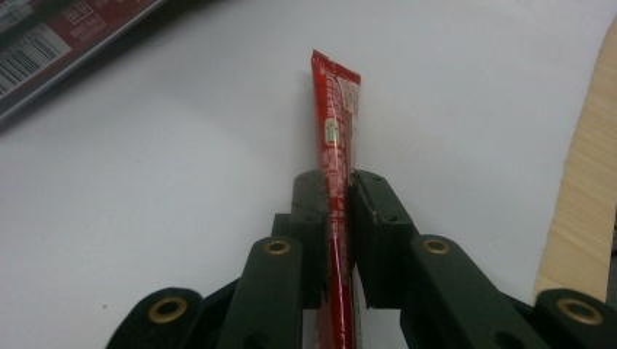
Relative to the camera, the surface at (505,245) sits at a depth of 123 mm.
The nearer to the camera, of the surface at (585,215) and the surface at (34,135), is the surface at (34,135).
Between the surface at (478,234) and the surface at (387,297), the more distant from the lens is the surface at (478,234).
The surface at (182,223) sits 110 mm from the camera.
